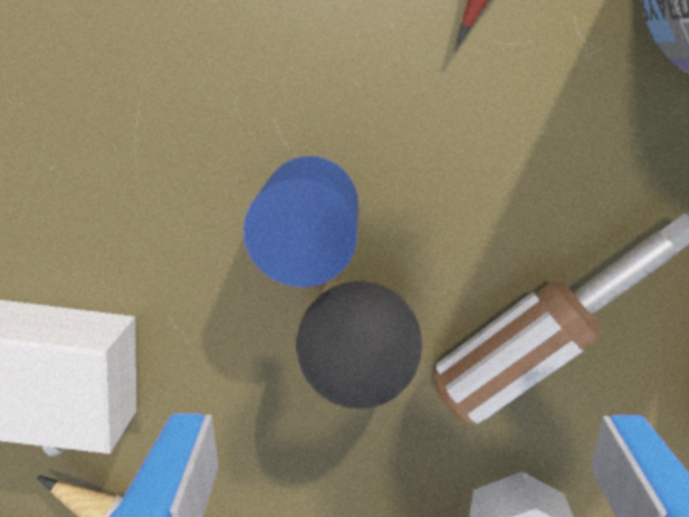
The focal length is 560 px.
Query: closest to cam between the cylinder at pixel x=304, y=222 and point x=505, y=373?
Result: cylinder at pixel x=304, y=222
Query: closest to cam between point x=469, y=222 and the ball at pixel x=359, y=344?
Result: ball at pixel x=359, y=344
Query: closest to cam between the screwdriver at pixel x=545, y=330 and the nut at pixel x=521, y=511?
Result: screwdriver
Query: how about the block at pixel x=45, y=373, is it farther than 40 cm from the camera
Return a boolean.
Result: False
